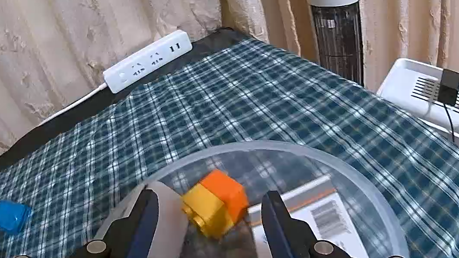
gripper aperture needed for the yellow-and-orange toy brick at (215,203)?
Best guess: 43 millimeters.
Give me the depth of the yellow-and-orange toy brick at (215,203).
Maybe 185 millimeters.
